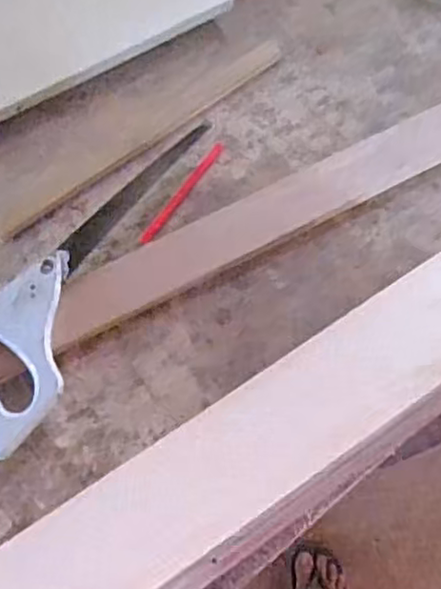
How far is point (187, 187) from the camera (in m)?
0.635
